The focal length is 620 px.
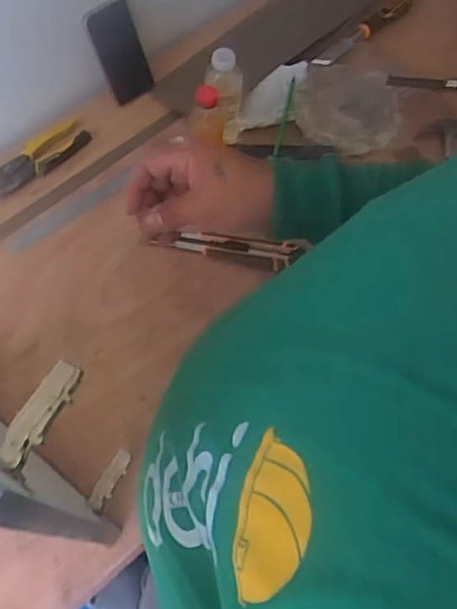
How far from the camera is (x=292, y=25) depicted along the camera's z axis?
3.702 ft

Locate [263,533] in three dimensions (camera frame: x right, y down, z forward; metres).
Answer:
(0.013, 0.084, 0.241)

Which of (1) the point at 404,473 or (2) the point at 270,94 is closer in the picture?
(1) the point at 404,473

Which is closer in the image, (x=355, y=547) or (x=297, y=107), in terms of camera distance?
(x=355, y=547)

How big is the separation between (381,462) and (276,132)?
848 mm

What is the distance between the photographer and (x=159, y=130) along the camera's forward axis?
1008mm

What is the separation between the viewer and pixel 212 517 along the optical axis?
11.13 inches

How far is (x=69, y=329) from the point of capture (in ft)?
2.91

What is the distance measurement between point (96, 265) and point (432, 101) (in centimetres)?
63.3

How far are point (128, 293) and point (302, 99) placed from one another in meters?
0.43

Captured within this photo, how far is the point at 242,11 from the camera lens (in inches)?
42.88

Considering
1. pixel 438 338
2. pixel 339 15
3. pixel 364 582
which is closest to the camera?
pixel 364 582

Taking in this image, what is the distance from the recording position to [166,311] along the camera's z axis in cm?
90.3

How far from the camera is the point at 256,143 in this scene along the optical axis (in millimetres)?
981

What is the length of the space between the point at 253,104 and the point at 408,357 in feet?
2.73

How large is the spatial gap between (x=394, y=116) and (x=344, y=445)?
90.6 cm

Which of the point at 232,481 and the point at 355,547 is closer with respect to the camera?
the point at 355,547

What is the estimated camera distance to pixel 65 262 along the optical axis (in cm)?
89.6

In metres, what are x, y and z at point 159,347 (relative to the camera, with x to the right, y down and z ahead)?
(-0.100, 0.059, 0.885)

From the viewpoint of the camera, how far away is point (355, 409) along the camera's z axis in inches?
9.10

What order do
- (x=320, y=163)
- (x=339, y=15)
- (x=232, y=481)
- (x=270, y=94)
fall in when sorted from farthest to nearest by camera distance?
(x=339, y=15), (x=270, y=94), (x=320, y=163), (x=232, y=481)

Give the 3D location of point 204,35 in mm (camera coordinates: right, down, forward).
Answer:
(-44, -498, 1091)

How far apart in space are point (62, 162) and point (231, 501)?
2.670ft
